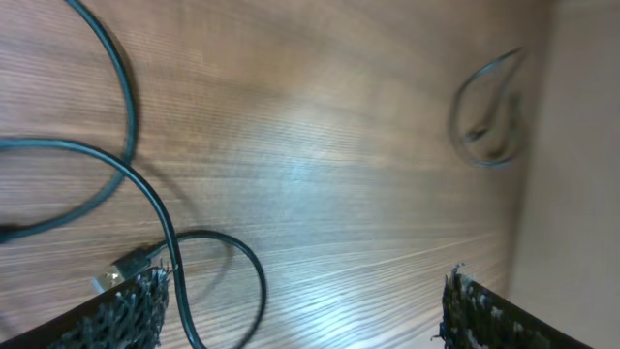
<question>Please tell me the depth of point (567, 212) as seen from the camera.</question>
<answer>That's 0.652 meters.</answer>
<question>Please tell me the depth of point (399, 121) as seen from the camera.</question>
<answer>That's 0.374 meters.</answer>
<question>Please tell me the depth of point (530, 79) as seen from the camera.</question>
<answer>That's 0.632 meters.</answer>
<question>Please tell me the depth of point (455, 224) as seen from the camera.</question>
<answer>That's 0.507 meters.</answer>
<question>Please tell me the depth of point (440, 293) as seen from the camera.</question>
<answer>That's 0.507 meters.</answer>
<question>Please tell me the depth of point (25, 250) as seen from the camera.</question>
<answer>That's 0.174 meters.</answer>
